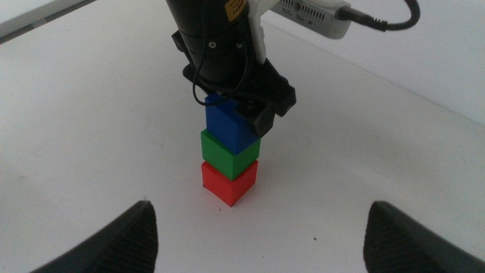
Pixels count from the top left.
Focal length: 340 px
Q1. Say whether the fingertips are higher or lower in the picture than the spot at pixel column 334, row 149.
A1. lower

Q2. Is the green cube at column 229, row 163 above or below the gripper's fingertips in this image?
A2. above

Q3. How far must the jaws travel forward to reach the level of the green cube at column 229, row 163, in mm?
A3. 236 mm

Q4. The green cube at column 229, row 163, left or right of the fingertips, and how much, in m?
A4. left: 0.021 m

